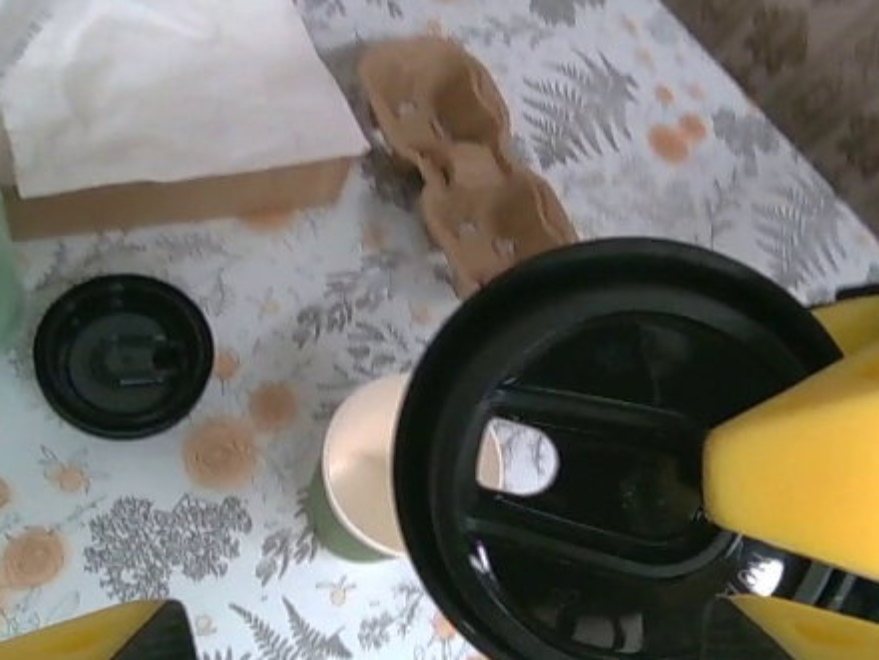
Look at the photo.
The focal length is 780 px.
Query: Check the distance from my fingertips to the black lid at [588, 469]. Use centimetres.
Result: 5.6
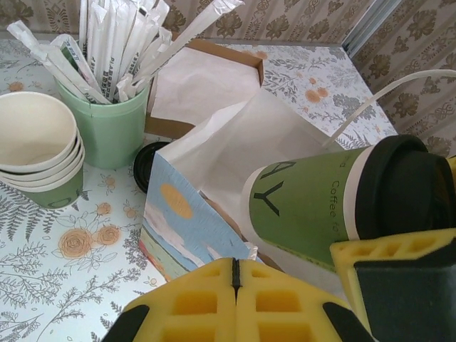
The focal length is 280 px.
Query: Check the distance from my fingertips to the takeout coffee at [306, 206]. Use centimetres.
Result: 7.7
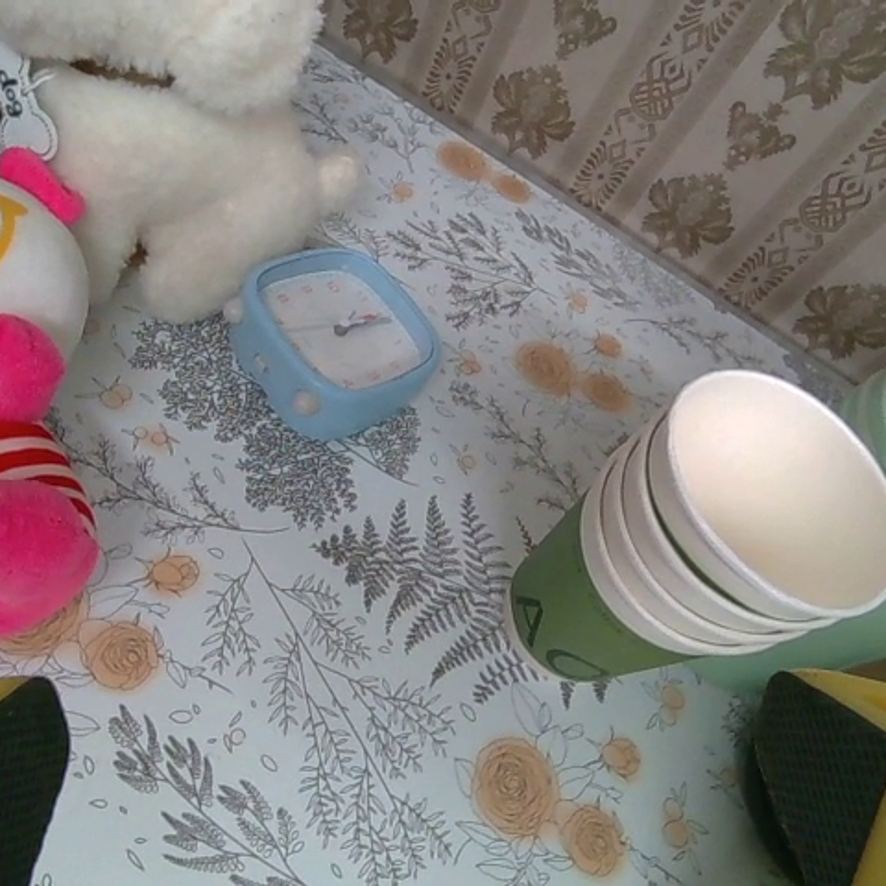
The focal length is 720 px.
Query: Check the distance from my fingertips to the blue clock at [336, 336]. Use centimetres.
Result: 28.5
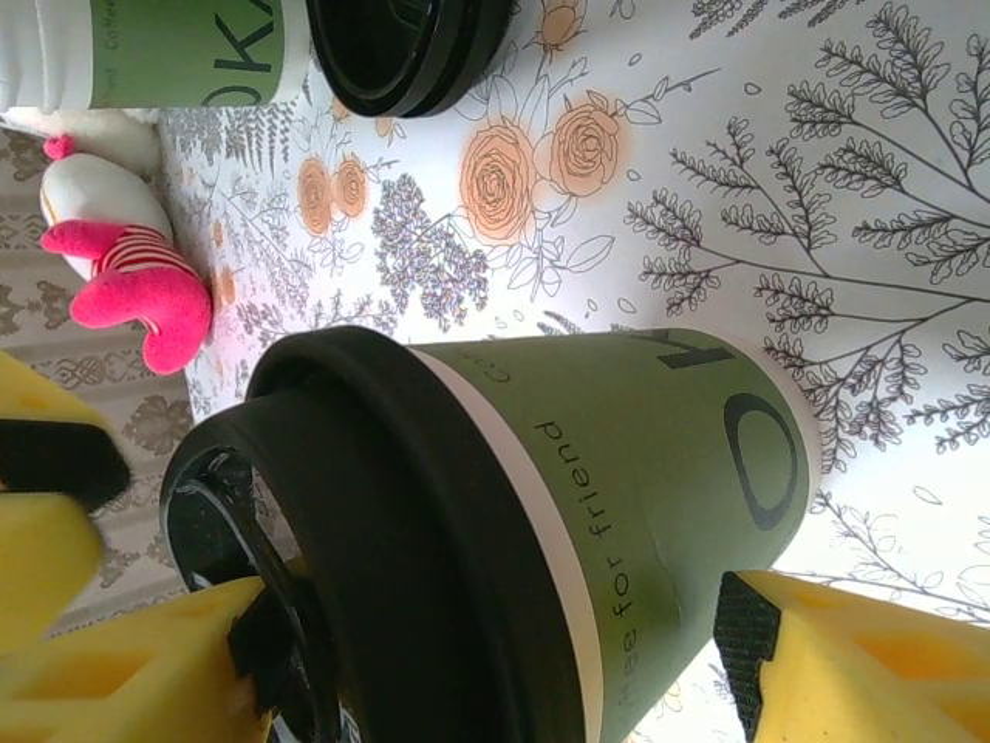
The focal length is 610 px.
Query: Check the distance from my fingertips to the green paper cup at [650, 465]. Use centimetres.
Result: 3.1
